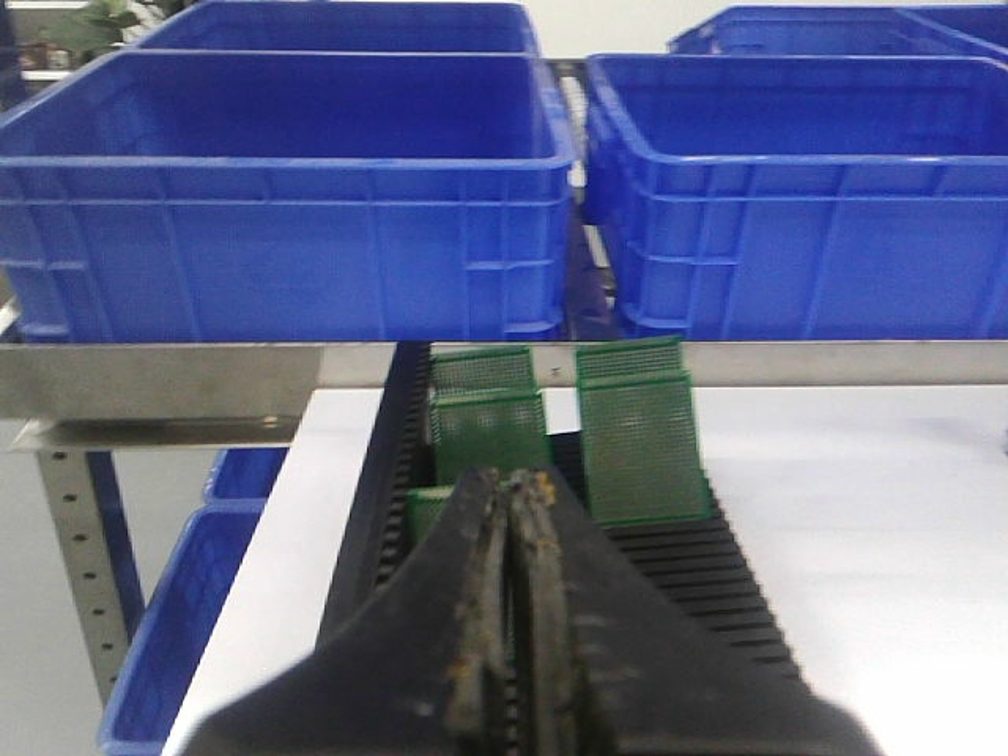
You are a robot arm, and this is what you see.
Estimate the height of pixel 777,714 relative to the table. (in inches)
8.9in.
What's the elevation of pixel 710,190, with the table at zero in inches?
6.1in.
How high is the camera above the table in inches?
10.8in.
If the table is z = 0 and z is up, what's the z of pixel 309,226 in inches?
5.0in.
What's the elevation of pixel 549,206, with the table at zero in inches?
5.6in.
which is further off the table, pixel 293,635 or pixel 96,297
Pixel 96,297.
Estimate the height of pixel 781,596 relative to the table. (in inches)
0.0in.
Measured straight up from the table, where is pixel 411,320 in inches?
2.0in.
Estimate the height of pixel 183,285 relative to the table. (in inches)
3.1in.
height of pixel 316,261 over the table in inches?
3.9in.
